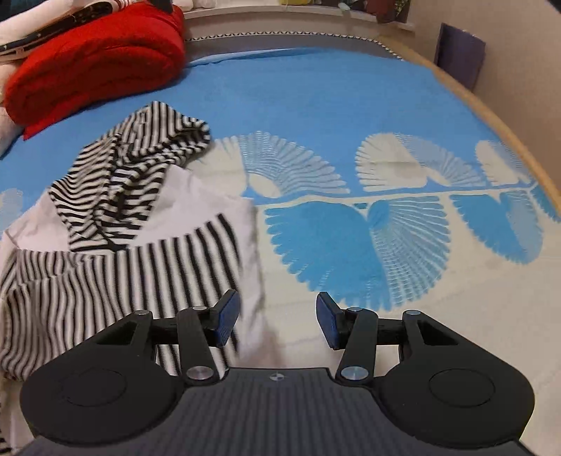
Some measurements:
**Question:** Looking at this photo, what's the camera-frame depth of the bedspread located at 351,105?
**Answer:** 50 cm

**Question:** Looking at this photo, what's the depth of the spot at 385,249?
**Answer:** 30 cm

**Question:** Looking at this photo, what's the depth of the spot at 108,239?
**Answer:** 28 cm

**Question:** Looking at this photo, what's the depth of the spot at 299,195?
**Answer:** 35 cm

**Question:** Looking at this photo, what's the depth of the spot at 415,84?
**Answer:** 60 cm

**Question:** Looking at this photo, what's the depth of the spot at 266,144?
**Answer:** 41 cm

